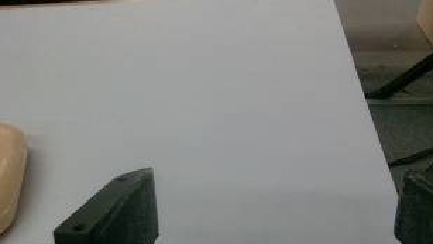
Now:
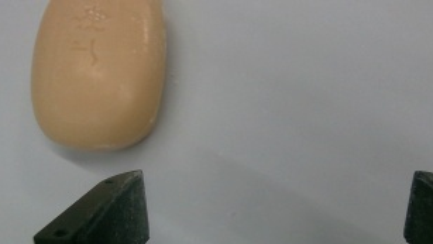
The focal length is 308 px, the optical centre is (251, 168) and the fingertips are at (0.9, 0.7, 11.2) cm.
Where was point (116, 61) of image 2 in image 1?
out of view
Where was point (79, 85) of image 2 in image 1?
out of view
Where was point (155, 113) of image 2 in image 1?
[11, 207]
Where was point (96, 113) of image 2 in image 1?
out of view
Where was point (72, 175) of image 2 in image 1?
out of view
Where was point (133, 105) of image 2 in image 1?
out of view
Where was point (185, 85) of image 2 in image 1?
[48, 186]
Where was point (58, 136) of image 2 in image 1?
out of view
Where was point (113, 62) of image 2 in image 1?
out of view
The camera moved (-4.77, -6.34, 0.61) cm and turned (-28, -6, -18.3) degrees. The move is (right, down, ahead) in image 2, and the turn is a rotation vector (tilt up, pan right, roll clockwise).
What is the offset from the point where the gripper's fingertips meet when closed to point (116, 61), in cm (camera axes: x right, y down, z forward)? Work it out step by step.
Same point in image 1: out of view, so can't triangulate
Estimated depth: about 12.7 cm
Right of the camera: about -5.7 cm
Down from the camera: about -4.5 cm
From the fingertips = (right, down, depth) - fingertips = (-5.7, -4.5, 12.7) - (0.9, 0.7, 11.2) = (-6.6, -5.2, 1.5) cm
Would the fingertips close on that exact spot? no
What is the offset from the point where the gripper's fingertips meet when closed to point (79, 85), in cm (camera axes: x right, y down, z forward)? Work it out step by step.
Same point in image 1: out of view, so can't triangulate
Estimated depth: about 12.4 cm
Right of the camera = (x - centre x) * depth / focal length = (79 - 251) * 12.4 / 308 = -6.9 cm
Down from the camera = (y - centre y) * depth / focal length = (85 - 168) * 12.4 / 308 = -3.3 cm
From the fingertips = (right, down, depth) - fingertips = (-6.9, -3.3, 12.4) - (0.9, 0.7, 11.2) = (-7.8, -4.0, 1.2) cm
Would the fingertips close on that exact spot? no
